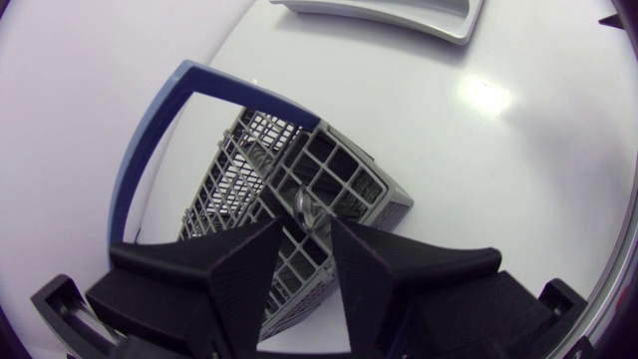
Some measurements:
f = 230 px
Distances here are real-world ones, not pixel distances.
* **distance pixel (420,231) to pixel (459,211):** 0.044 m.
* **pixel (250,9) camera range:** 0.508 m.
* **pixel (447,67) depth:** 0.208 m.
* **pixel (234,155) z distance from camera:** 0.185 m.
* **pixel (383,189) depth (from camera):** 0.112 m.
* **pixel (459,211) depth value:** 0.179 m.
